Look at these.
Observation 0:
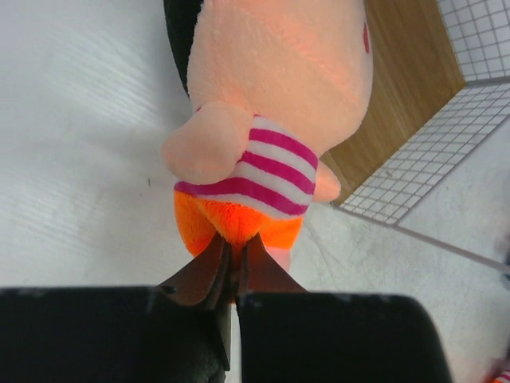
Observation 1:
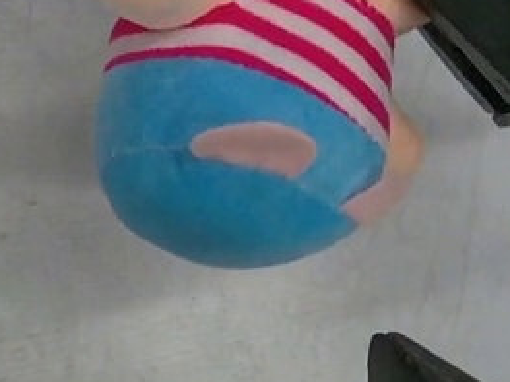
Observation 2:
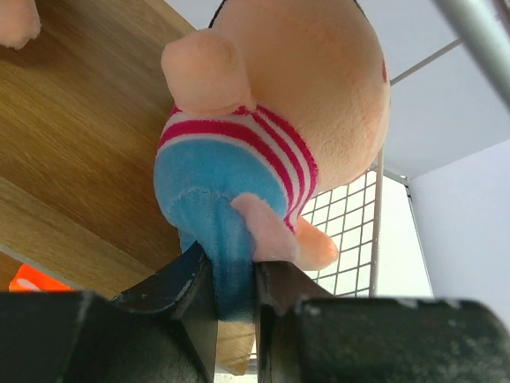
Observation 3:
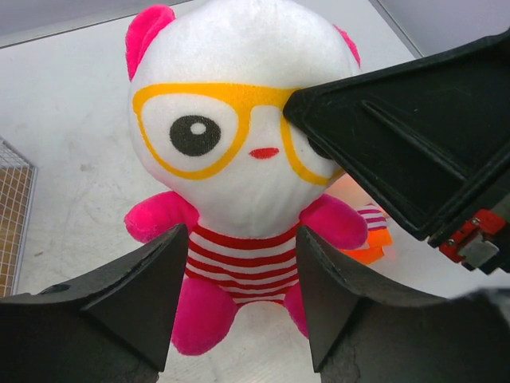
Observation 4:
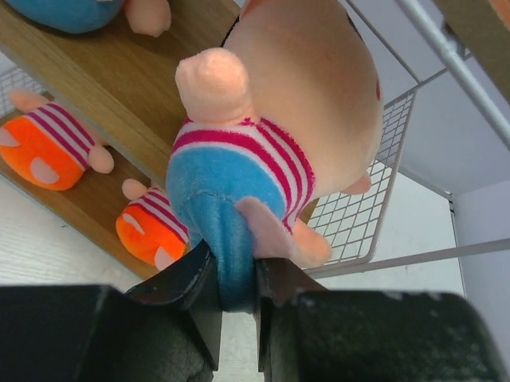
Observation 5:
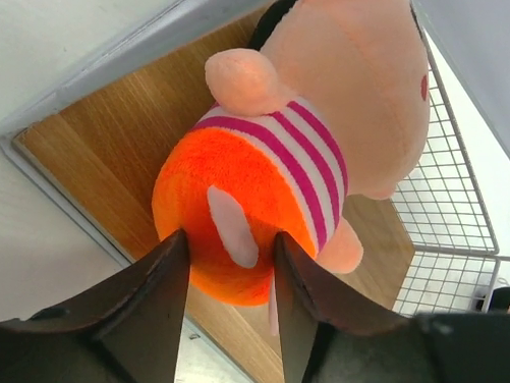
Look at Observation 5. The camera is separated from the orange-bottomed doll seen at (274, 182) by fourteen centimetres.
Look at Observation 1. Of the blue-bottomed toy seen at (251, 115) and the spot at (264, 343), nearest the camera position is the blue-bottomed toy seen at (251, 115).
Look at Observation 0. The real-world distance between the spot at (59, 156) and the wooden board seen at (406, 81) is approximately thirty centimetres.
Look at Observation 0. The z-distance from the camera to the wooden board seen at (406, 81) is twenty-nine centimetres.
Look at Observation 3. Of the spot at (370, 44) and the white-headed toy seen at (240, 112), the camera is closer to the white-headed toy seen at (240, 112).
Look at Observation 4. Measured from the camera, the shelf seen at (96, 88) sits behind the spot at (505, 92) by eleven centimetres.
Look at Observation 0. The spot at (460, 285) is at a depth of forty centimetres.
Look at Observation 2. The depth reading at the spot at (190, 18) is fifty centimetres.
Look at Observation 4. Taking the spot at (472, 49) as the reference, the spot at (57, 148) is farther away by twenty-four centimetres.
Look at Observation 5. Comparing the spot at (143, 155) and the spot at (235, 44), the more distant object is the spot at (235, 44).
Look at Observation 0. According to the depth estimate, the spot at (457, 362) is forty-three centimetres from the camera.
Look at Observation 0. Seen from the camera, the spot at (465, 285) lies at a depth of forty centimetres.
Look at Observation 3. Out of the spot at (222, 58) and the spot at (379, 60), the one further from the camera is the spot at (379, 60).
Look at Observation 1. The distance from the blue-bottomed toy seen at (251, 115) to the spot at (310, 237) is four centimetres.
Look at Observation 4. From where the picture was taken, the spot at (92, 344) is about three centimetres away.
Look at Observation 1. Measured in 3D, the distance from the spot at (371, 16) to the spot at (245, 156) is six centimetres.
